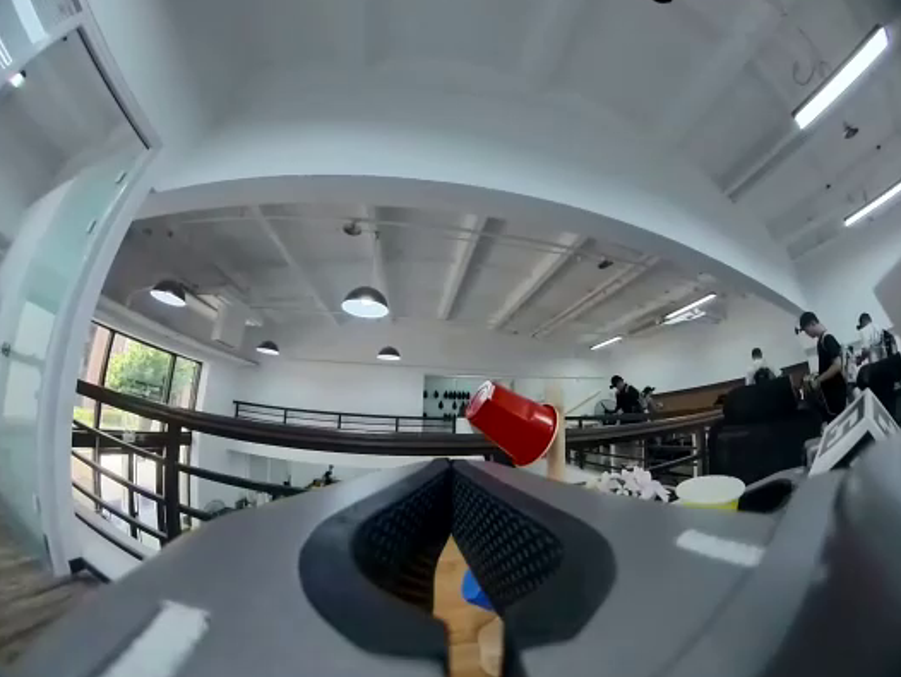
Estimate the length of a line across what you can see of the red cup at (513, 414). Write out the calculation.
Physical size: about 5.6 cm
Opposite edges: (500, 447), (521, 396)
Apparent size = sqrt((521 - 500)^2 + (447 - 396)^2) = 55 px
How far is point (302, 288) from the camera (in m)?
4.85
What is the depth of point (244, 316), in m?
3.80
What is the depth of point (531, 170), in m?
1.29
